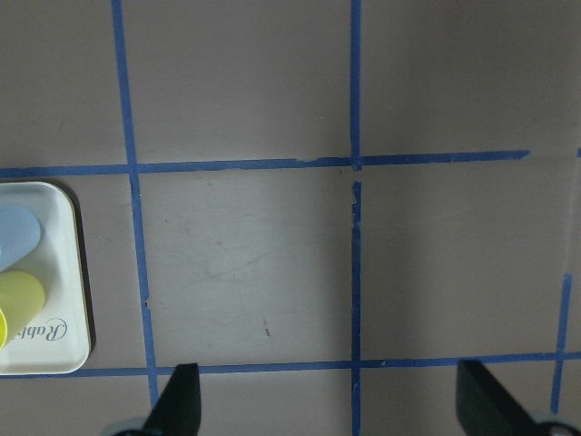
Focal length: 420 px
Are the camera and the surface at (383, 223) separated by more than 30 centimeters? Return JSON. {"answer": true}
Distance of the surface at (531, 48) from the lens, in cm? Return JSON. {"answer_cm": 43.1}
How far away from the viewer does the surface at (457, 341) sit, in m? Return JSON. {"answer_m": 0.495}
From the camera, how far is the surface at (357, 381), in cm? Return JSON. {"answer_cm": 50.5}
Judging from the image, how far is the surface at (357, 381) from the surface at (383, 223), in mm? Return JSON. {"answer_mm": 195}
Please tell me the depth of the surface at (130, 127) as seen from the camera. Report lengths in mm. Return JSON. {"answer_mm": 448}
